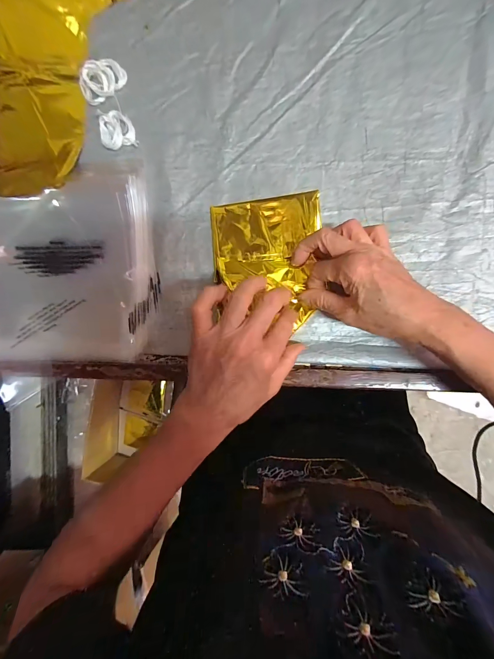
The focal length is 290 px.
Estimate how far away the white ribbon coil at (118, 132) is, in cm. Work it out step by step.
Edge pixels: (112, 110), (119, 149)
True size: about 5.1 cm
Size in the image = sqrt((119 - 112)^2 + (149 - 110)^2) = 40 px
Distance from the camera = focal length * true size / size in the image = 290 * 5.1 / 40 = 37.0 cm
